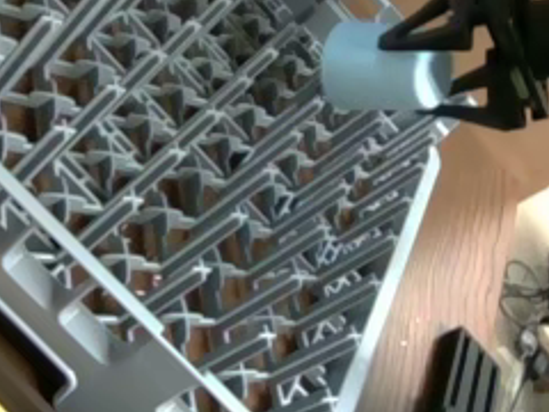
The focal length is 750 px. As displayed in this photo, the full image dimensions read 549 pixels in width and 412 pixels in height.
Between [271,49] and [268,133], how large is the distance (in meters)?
0.07

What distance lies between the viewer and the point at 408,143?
0.72 m

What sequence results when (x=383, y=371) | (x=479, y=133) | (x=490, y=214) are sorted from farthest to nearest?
1. (x=479, y=133)
2. (x=490, y=214)
3. (x=383, y=371)

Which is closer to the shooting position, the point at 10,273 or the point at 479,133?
the point at 10,273

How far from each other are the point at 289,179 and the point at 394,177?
0.10 m

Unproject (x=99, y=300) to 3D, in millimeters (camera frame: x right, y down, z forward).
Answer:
(-102, 54, 440)

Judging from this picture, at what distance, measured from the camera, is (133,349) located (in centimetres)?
37.5

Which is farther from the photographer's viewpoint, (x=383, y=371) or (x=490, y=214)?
(x=490, y=214)

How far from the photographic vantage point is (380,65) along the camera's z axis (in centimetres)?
55.7

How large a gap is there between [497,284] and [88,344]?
556mm

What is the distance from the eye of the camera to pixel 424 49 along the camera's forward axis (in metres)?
0.52

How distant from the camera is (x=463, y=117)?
0.58 metres

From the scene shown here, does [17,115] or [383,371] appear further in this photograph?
[383,371]

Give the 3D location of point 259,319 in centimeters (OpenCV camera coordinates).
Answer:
(-1.0, 7.7, 52.0)

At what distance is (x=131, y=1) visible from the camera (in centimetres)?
58.0

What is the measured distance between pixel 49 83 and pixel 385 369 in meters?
0.35

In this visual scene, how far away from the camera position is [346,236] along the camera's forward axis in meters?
0.63

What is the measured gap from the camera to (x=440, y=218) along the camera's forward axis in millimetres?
807

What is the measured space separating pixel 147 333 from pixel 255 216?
0.22m

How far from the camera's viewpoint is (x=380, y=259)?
25.18 inches

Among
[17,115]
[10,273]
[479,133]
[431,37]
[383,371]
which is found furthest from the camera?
[479,133]

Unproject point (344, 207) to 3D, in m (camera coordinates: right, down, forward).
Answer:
(0.061, 0.000, 0.655)

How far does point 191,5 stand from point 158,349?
0.37 m
